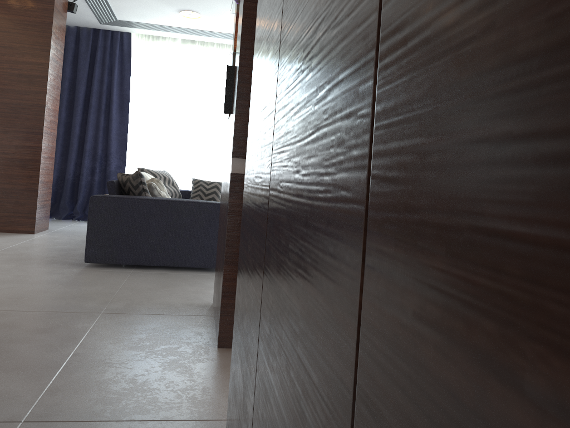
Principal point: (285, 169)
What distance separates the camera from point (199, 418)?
1374mm

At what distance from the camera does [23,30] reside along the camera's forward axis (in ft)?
16.0

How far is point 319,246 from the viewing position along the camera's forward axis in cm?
47

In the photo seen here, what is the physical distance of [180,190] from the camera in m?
6.15

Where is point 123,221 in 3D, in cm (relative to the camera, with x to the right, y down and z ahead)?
(-113, 36, 344)

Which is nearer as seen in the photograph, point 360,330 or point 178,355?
point 360,330

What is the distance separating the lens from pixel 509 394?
0.18 meters

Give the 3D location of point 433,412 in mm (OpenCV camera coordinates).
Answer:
(71, 116, 235)

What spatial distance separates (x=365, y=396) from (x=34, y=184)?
5211 mm

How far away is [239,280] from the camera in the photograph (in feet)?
4.15

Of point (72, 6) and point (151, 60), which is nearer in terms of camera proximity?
point (72, 6)

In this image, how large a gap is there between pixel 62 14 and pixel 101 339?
4.31 m

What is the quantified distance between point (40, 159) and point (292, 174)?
490 cm

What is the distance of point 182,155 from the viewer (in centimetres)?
675

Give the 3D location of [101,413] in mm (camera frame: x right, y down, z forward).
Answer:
(-508, 675, 1362)

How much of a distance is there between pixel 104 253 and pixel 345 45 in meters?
3.32

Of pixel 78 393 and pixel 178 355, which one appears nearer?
pixel 78 393

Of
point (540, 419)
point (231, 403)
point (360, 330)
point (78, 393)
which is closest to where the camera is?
point (540, 419)

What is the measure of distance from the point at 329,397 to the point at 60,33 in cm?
563

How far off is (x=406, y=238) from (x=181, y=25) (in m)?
6.30

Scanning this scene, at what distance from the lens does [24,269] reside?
3.18 meters

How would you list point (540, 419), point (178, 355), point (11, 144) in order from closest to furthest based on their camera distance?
point (540, 419) < point (178, 355) < point (11, 144)

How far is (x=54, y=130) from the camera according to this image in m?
5.27
